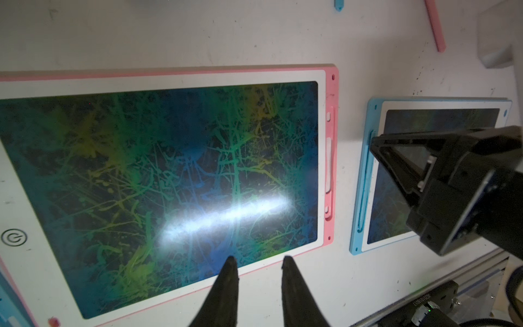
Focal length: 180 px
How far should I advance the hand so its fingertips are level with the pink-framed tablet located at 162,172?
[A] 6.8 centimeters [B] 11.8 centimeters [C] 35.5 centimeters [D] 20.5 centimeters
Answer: [A] 6.8 centimeters
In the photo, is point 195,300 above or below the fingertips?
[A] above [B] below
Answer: [B] below
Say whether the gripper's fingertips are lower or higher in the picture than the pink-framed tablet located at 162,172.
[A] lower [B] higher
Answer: [A] lower
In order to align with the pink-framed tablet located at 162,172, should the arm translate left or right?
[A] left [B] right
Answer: [A] left
